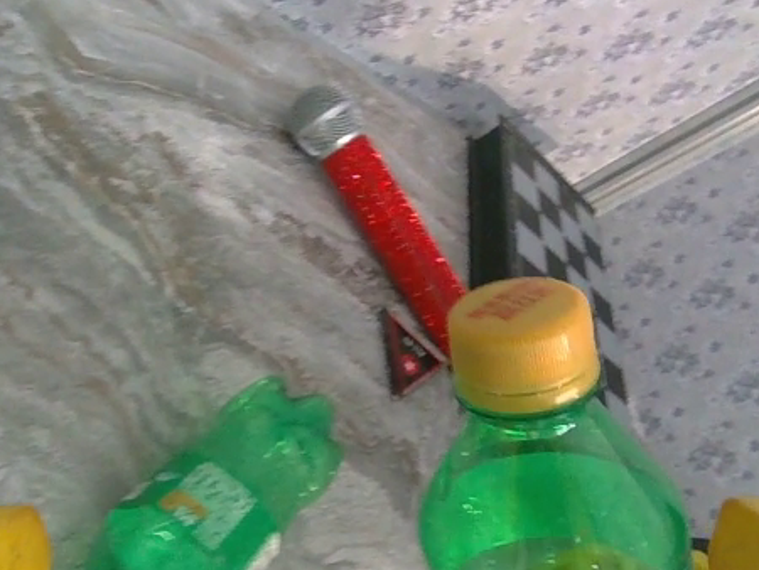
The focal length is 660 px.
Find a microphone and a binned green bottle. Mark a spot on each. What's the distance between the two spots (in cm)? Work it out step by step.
Microphone: at (326, 122), depth ≈ 44.5 cm
Binned green bottle: at (557, 535), depth ≈ 13.7 cm
Offset in the image plane ≈ 17.7 cm
Depth offset = 44.5 − 13.7 = 30.8 cm
Straight-line distance = √(offset in the image plane² + depth offset²) = √(17.7² + 30.8²) = 35.5 cm
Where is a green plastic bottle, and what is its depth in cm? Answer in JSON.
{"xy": [179, 550], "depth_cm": 23.4}
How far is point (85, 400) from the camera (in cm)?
29.0
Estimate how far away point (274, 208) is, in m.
0.43
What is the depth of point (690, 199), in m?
0.81
